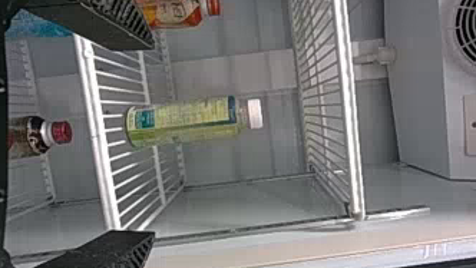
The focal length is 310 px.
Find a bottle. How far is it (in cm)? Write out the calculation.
Pixel: (205, 119)
Endpoints: (127, 129), (261, 112)
Size in pixels = √((261 − 127)² + (129 − 112)²) = 135 px
Real size ≈ 17.3 cm
Depth = focal length × real size ÷ size in pixels = 310 × 17.3 ÷ 135 = 39.7 cm
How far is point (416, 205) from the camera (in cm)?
40.5
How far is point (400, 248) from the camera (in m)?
0.307
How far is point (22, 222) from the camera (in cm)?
55.3
